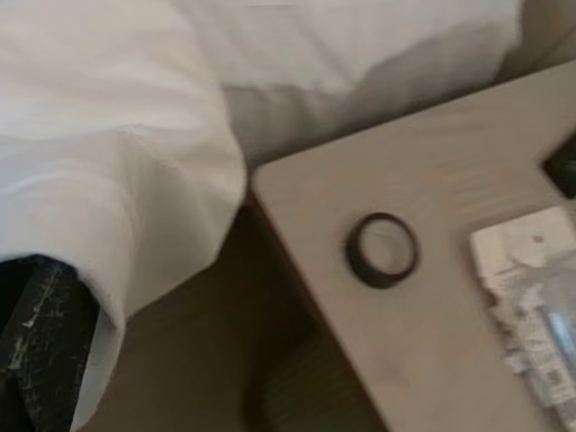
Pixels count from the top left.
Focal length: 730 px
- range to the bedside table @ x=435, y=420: 18.6 in
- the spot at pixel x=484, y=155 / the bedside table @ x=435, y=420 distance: 8.4 in
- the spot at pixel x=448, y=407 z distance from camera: 18.8 in
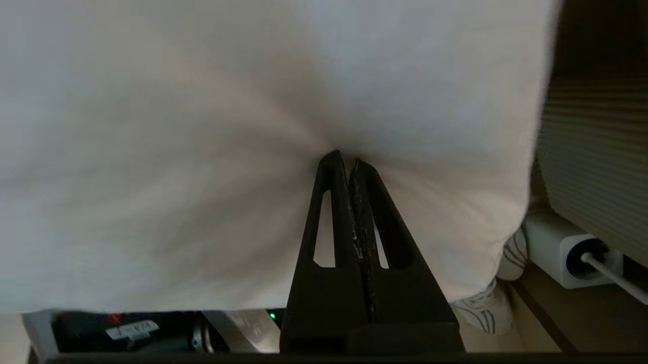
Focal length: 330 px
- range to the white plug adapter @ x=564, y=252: 23.2 in
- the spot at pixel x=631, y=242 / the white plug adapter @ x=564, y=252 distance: 6.6 in
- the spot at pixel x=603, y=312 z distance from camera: 22.1 in
